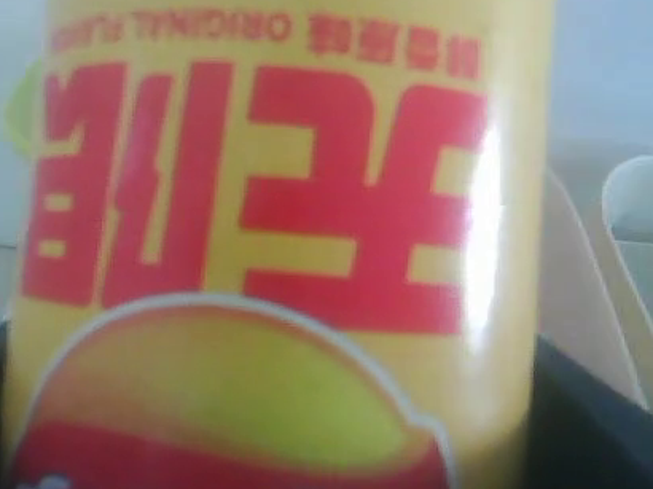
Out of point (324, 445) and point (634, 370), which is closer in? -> Point (324, 445)
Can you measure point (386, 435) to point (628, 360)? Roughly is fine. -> 7 in
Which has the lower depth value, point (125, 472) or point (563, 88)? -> Point (125, 472)
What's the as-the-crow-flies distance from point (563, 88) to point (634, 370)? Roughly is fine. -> 4 in
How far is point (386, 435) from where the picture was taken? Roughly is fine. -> 3 in
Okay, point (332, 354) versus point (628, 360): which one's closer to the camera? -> Point (332, 354)
